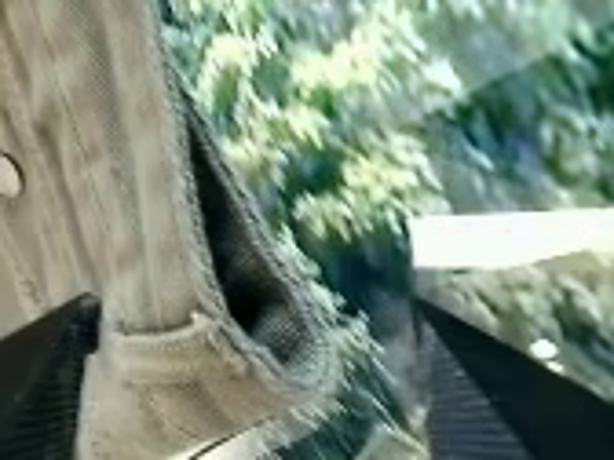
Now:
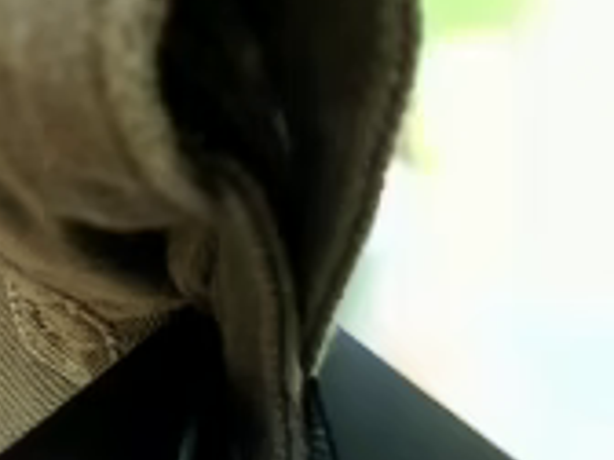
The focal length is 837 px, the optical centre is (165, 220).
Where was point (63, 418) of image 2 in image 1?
on the gripper
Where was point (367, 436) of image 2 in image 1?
on the gripper
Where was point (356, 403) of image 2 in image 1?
on the gripper
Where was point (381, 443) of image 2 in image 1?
on the gripper
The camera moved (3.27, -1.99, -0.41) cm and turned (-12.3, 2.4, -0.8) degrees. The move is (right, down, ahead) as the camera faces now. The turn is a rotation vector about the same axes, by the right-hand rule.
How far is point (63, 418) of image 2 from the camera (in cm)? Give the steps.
Match in image 1: it moves with the camera, so can't triangulate
Depth ≈ 11.3 cm
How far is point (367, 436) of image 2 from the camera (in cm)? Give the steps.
Match in image 1: it moves with the camera, so can't triangulate
Depth ≈ 10.9 cm
